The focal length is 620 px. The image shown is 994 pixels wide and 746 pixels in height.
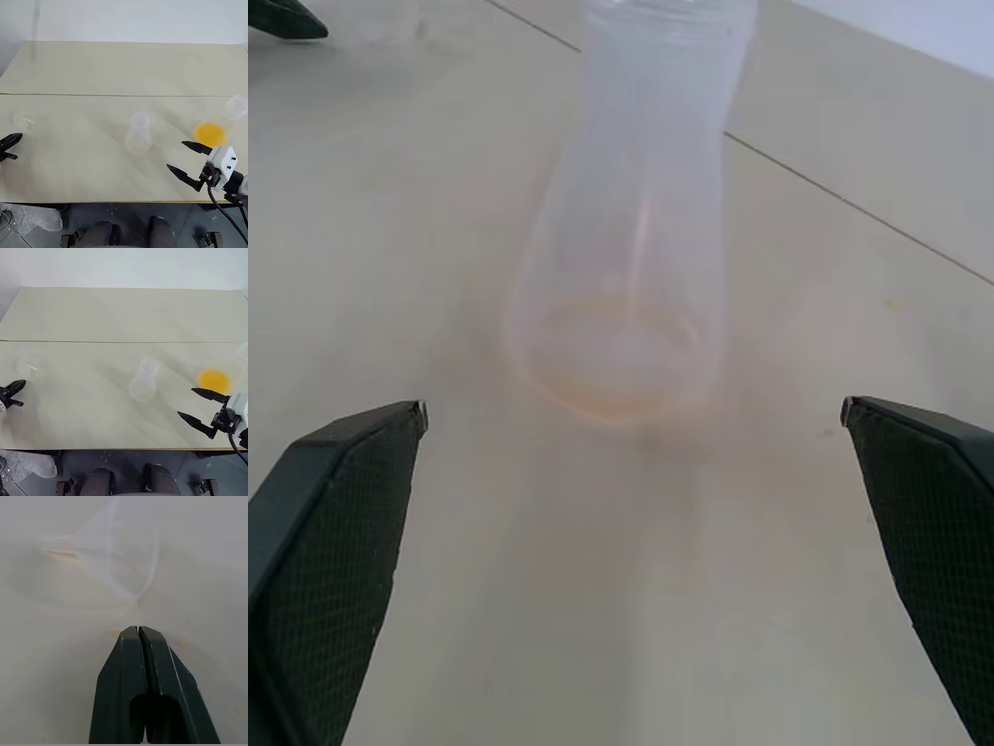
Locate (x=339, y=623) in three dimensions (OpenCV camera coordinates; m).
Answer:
(-0.032, 0.028, 0.068)

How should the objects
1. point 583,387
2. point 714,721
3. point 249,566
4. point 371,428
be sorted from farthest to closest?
point 583,387
point 714,721
point 371,428
point 249,566

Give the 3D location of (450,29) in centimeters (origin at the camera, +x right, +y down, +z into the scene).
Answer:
(-12.2, -24.6, 43.3)

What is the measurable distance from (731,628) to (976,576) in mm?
108

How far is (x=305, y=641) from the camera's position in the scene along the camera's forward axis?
0.061 meters

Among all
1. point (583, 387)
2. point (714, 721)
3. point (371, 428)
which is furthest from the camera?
point (583, 387)

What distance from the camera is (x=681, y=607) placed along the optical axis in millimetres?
169

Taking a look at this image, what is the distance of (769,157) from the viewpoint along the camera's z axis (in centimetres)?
36.6

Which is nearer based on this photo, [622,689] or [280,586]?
[280,586]

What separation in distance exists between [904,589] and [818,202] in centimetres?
29.7

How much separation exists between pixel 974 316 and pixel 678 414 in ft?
0.551

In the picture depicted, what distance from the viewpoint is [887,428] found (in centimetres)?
8.9

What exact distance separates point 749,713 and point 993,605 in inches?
4.02

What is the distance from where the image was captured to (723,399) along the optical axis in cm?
22.9

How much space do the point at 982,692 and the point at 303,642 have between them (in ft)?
0.238

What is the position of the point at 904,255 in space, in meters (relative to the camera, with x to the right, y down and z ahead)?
(0.148, -0.061, 0.321)

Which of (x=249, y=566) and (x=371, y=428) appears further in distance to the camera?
(x=371, y=428)

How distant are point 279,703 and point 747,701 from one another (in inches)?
4.86

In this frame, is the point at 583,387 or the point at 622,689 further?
the point at 583,387

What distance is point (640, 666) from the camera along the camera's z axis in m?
0.157

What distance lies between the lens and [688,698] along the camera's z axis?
5.99 inches

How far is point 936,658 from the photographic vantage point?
0.250ft

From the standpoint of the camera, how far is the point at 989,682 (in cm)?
6.7
